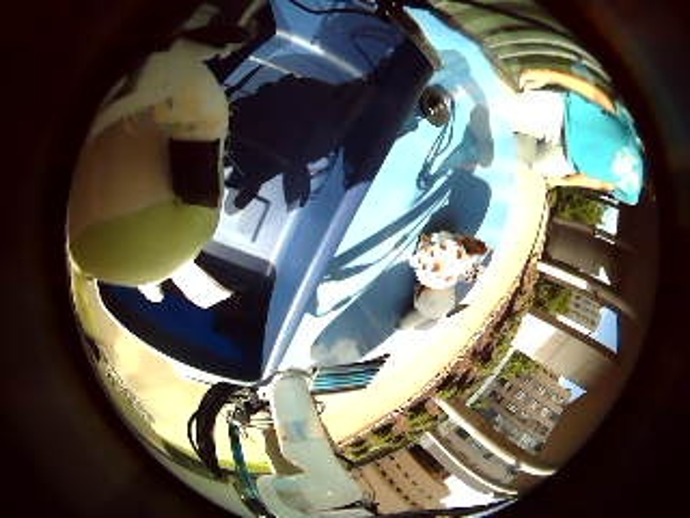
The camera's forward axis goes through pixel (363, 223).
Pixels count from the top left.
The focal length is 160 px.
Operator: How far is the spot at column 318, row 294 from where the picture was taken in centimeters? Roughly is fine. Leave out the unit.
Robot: 22
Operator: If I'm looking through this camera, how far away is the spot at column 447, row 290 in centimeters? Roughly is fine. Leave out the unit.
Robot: 26
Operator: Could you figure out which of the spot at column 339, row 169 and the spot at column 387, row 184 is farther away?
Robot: spot at column 387, row 184
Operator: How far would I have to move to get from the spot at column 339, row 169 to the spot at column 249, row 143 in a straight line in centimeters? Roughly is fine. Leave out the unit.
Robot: 11
